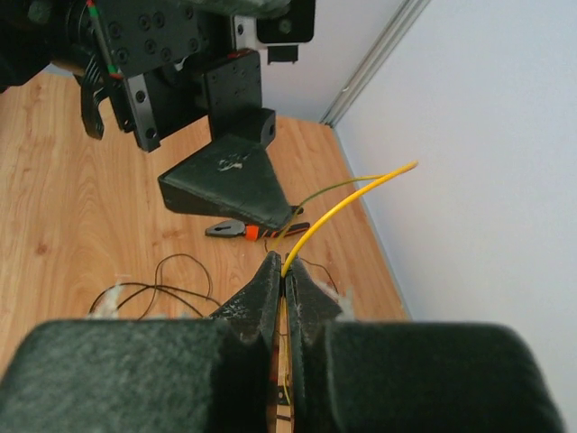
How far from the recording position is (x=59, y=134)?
0.55 metres

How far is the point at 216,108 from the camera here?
0.692 ft

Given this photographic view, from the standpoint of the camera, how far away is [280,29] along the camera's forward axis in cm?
24.0

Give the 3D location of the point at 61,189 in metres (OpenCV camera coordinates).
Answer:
(-0.327, -0.035, 0.507)

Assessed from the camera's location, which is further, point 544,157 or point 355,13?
point 355,13

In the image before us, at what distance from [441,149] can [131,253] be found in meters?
0.56

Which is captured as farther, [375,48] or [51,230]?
[375,48]

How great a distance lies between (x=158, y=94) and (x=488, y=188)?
548 mm

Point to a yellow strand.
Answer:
[342,203]

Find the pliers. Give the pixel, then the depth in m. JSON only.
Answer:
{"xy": [242, 231], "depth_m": 0.590}

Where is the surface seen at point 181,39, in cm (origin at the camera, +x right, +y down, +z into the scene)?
(-5.2, -8.8, 17.5)

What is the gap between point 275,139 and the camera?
0.78 m

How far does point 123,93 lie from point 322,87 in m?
0.74

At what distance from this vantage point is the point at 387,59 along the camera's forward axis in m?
0.78

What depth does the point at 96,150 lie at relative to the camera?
56.8 cm

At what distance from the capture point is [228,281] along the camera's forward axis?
0.54 metres

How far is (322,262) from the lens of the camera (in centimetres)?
64.9

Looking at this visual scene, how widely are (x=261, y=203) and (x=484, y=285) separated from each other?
1.748 ft

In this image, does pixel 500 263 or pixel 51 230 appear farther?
pixel 500 263
